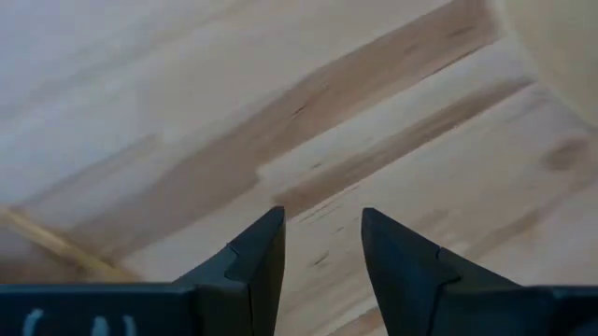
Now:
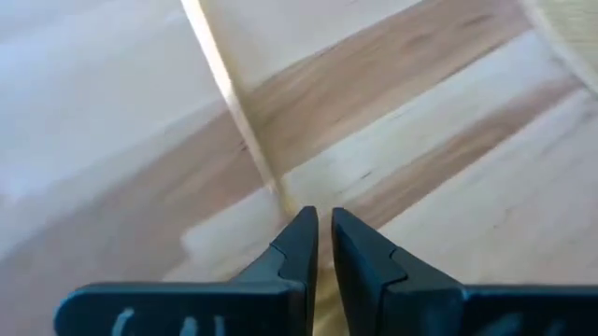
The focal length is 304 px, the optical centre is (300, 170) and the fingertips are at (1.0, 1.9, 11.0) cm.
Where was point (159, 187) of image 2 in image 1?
[244, 139]
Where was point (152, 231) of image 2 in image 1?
[239, 165]
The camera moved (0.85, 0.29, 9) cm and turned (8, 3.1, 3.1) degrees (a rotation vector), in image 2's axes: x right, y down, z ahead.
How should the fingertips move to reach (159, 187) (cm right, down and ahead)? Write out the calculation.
Same point in image 1: (244, 139)
Lens distortion: small
With the camera's turn undone = (244, 139) rotated by (-8, -3.1, -3.1) degrees = (227, 185)
Disparity in x = 227 - 159 = 68 px
Pixels from centre = 227 - 300 = -73 px
Depth = (focal length * move right - pixels from centre * move ahead) / disparity = (304 * 0.85 - (-73) * 9) / 68 = (258.4 - (-657)) / 68 = 915.4 / 68 = 13.5 cm
Right of the camera = (x - centre x) * depth / focal length = (159 - 300) * 13.5 / 304 = -6.3 cm
Down from the camera = (y - centre y) * depth / focal length = (187 - 170) * 13.5 / 304 = 0.8 cm
From the fingertips = (right, down, depth) - fingertips = (-6.3, 0.8, 13.5) - (1.0, 1.9, 11.0) = (-7.3, -1.1, 2.5) cm
Between the fingers? no
